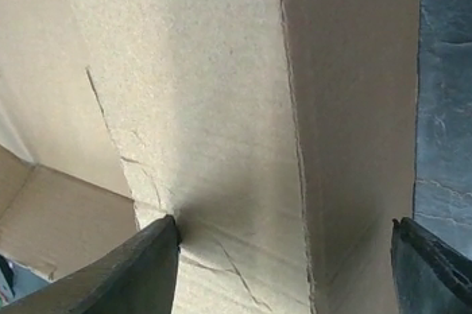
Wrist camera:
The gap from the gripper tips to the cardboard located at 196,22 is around seven centimetres.
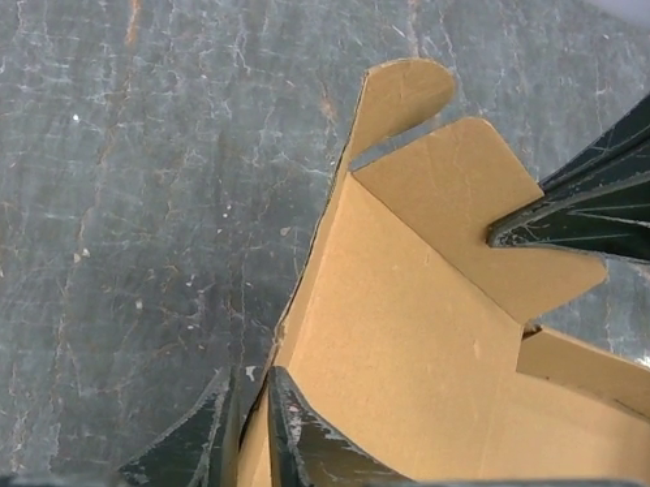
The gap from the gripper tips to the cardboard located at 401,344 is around thirteen centimetres.
